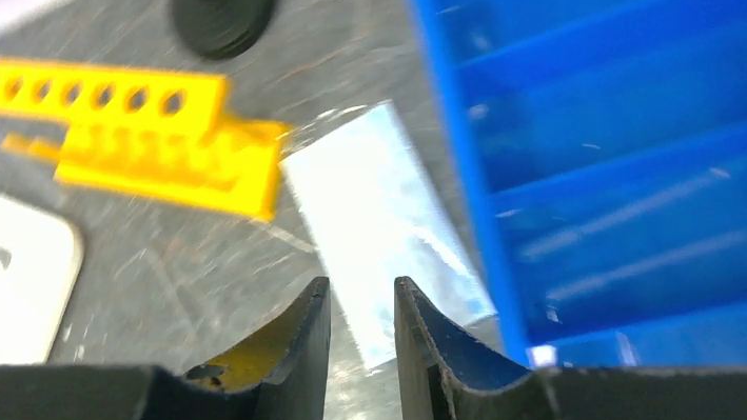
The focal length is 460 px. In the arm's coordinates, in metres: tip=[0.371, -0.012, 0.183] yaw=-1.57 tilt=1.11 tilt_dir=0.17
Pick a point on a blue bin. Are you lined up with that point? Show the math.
Blue bin: at (627, 84)
Where the gripper would land if lowered vertically: (444, 302)
Offset right in the picture ≈ 0.124 m
Offset up in the picture ≈ 0.138 m
Picture right, in the arm's axes = (cos(yaw), sin(yaw)) = (cos(-1.57), sin(-1.57)) = (0.001, -1.000)
Picture up, in the arm's axes = (-sin(yaw), cos(yaw)) = (1.000, 0.001)
Move = offset right × picture right + offset up × picture up = 0.124 × (0.001, -1.000) + 0.138 × (1.000, 0.001) = (0.138, -0.124) m
New position = tip + move = (0.371, -0.012) + (0.138, -0.124) = (0.509, -0.136) m
Distance to move = √(0.138² + (-0.124)²) = 0.186 m
Lined up (within 0.02 m)? 0.186 ≥ 0.02, so no
